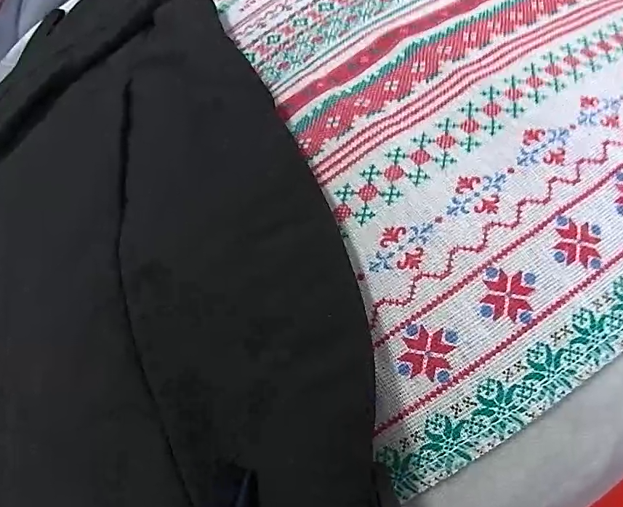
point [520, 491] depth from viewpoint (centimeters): 10
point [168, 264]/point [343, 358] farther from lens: point [168, 264]
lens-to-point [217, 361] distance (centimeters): 14
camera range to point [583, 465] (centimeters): 10
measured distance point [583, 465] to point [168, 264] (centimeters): 16
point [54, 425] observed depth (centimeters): 16
